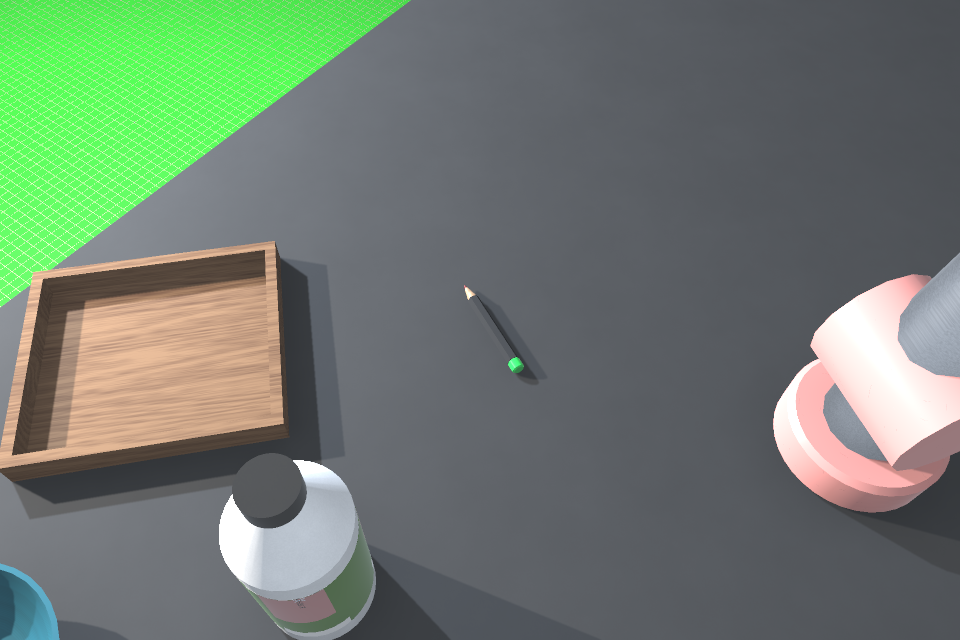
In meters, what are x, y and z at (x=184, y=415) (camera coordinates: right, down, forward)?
(-0.202, 0.065, 0.514)

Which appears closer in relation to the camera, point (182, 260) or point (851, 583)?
point (851, 583)

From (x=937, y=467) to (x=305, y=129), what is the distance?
0.56m

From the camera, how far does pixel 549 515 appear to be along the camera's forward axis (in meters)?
0.48

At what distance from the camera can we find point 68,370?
0.53 meters

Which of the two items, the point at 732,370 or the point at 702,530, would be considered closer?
the point at 702,530

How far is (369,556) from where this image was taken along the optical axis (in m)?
0.43

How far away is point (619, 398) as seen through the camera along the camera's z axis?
1.744ft

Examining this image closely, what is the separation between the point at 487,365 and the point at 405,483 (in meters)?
0.11

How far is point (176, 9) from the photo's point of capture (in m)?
2.26

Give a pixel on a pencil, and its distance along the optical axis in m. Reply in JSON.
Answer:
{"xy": [494, 332], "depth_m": 0.551}

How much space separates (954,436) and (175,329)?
50.8 centimetres

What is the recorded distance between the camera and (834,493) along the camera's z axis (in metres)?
0.48

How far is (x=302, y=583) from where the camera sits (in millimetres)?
349

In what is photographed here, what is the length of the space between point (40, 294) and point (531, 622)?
416 millimetres

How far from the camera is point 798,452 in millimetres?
484

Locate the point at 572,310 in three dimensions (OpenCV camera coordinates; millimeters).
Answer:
(71, -7, 575)

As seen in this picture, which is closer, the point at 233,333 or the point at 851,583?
the point at 851,583
